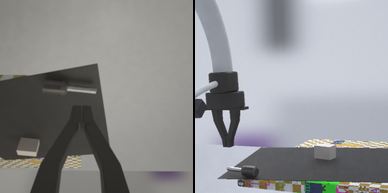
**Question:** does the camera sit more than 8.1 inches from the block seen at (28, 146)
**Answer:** yes

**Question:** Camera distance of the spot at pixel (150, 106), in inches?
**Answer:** about 71.0 inches

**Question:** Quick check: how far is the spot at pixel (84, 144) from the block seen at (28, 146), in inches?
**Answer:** about 6.5 inches

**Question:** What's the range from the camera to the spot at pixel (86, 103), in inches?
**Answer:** about 9.8 inches

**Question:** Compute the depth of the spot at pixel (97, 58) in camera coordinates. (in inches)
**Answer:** about 47.5 inches

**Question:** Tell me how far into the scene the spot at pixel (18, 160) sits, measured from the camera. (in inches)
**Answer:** about 19.5 inches

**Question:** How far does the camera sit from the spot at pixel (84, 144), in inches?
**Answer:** about 15.5 inches

